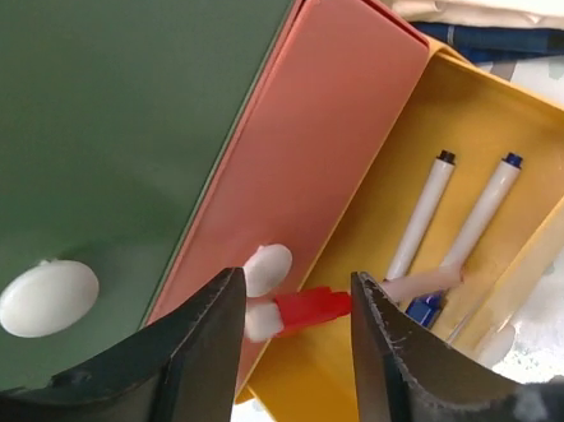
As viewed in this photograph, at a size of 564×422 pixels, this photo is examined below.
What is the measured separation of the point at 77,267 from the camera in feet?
0.39

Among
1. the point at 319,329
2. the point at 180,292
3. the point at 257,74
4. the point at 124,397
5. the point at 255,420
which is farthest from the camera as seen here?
the point at 255,420

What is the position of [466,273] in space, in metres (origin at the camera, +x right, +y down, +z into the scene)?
(0.089, 0.030, 0.234)

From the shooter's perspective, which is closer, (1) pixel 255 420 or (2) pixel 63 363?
(2) pixel 63 363

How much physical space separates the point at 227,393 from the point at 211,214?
1.96 inches

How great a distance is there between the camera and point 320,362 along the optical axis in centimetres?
28.6

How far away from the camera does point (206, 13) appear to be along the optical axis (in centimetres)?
10.6

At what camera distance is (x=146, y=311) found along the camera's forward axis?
15.2 centimetres

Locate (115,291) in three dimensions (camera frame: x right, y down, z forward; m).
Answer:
(-0.045, 0.022, 0.139)

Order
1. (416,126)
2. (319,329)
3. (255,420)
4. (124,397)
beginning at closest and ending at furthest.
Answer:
(124,397) → (416,126) → (319,329) → (255,420)

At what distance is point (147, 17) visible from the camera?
0.10 metres

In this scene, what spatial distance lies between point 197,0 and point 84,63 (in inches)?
1.02

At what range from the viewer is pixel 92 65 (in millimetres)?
98

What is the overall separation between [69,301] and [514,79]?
0.21 metres

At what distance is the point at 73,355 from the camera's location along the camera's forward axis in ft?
0.47

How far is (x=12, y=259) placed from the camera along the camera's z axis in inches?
4.44

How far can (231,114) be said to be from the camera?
128 millimetres

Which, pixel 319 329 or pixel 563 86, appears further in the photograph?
pixel 319 329

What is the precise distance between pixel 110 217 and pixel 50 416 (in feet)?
0.27

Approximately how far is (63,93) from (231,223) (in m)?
0.07

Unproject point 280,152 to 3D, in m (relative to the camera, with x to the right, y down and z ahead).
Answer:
(0.000, -0.017, 0.148)

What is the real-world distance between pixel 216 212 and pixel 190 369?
66 mm

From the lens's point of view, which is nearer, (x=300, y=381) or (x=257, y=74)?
(x=257, y=74)
